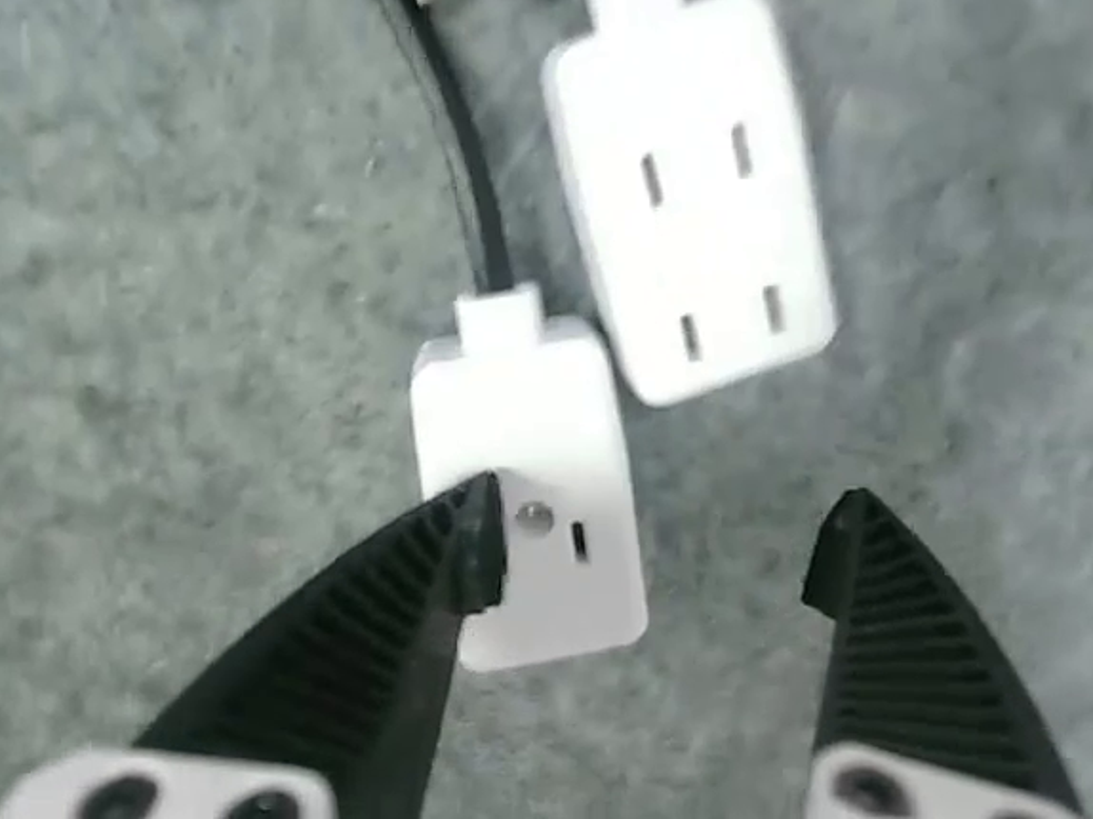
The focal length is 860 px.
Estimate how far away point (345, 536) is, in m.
0.142
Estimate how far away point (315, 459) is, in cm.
13.7
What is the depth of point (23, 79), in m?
0.115
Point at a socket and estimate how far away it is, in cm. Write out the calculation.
Location: (532, 496)
Opposite edges: (491, 296), (559, 657)
Apparent size = sqrt((559 - 491)**2 + (657 - 296)**2) = 367 px
Real size ~ 5.5 cm
Depth = focal length * real size / apparent size = 860 * 5.5 / 367 = 12.9 cm
